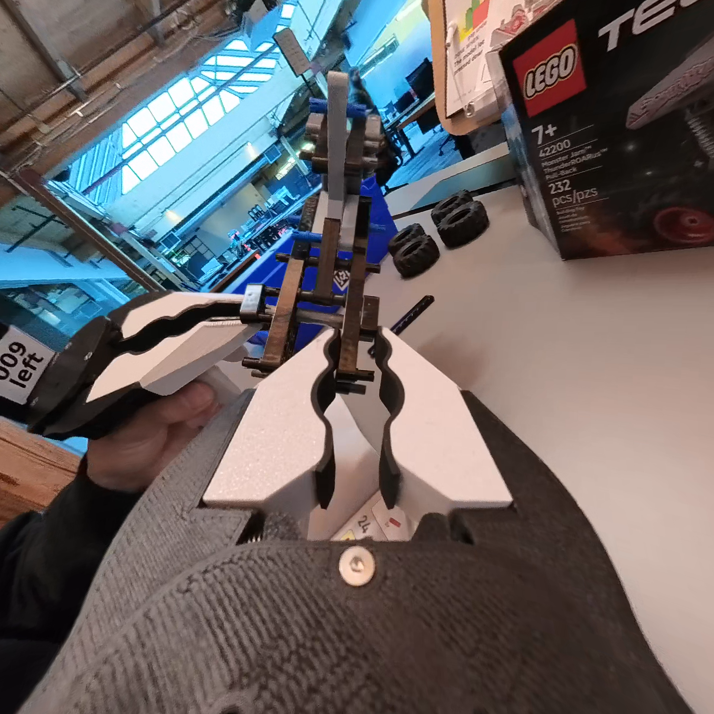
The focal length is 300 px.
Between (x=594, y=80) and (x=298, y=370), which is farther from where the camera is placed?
(x=594, y=80)

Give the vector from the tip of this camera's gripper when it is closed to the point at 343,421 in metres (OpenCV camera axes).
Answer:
(-0.012, 0.070, 0.103)

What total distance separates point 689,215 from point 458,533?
0.219 m

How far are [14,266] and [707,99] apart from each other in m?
6.808

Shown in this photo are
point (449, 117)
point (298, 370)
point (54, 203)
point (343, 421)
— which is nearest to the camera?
point (298, 370)

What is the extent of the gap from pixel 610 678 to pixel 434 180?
2.444 ft

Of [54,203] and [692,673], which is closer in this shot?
[692,673]

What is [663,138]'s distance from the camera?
5.75 inches

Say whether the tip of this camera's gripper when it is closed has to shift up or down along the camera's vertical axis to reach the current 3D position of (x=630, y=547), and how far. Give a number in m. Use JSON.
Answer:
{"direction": "down", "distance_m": 0.082}

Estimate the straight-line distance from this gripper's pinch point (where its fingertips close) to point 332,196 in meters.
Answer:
0.071

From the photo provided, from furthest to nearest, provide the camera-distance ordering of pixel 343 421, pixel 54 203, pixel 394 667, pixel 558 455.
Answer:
pixel 54 203, pixel 343 421, pixel 558 455, pixel 394 667

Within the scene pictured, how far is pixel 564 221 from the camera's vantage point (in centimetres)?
20.7

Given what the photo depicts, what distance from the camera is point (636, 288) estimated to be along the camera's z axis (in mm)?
177

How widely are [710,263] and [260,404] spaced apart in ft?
0.781

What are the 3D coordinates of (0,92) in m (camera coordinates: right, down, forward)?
(-3.776, -2.803, 3.173)

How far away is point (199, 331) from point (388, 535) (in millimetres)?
142

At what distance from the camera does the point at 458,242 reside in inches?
13.87

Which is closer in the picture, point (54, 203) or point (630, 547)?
point (630, 547)

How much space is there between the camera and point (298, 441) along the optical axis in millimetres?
76

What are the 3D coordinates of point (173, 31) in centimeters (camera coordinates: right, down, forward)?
(-232.5, -413.3, 380.3)

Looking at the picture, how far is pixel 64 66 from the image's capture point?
3.145 metres

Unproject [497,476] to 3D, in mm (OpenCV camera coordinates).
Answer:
(32, 27, 68)

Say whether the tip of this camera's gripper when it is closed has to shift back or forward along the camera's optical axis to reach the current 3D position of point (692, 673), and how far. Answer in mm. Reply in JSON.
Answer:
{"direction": "back", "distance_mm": 69}

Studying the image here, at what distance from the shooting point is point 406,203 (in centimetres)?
65.1

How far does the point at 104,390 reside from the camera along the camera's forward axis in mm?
155

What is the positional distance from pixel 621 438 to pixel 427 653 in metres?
0.139

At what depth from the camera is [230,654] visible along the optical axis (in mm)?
41
